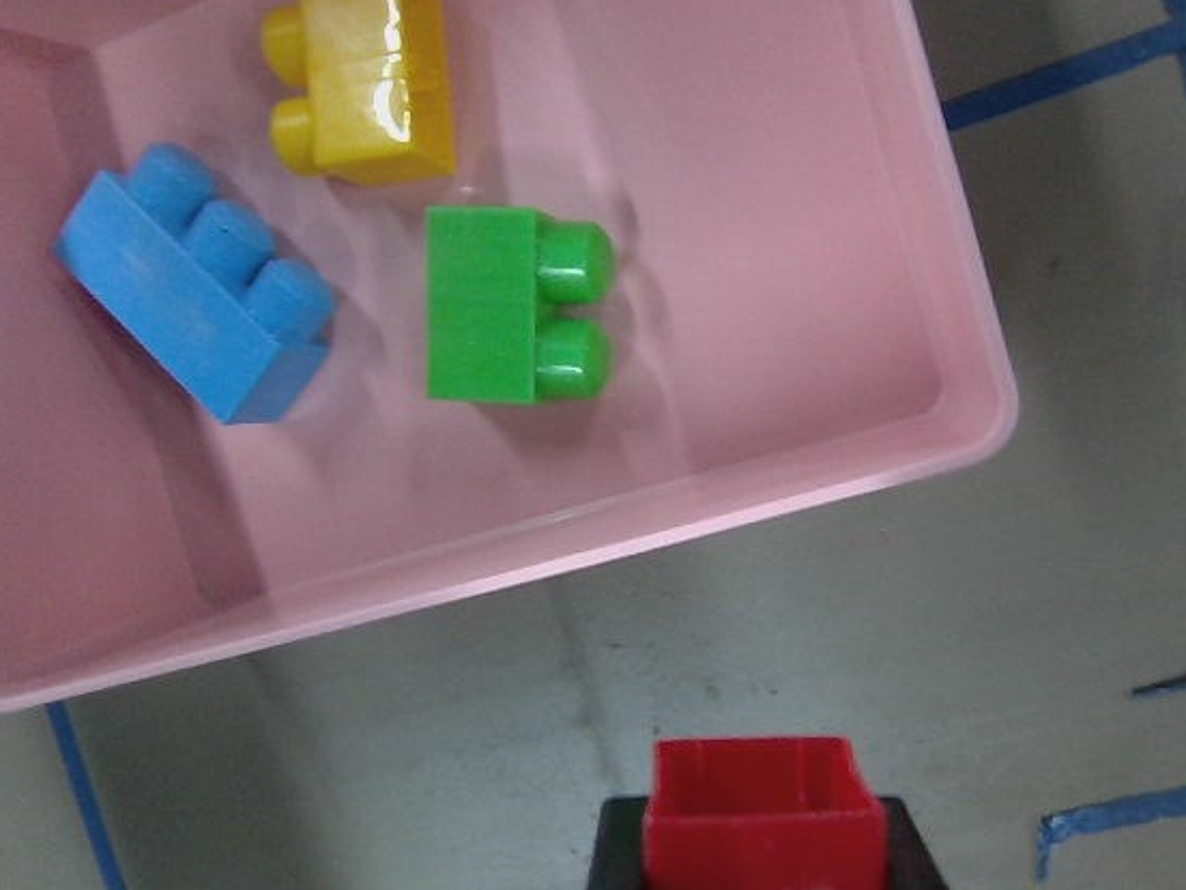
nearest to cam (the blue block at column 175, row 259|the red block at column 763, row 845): The red block.
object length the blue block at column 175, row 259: 4 inches.
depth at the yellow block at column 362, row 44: 13 inches.
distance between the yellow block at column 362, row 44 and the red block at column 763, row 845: 12 inches.
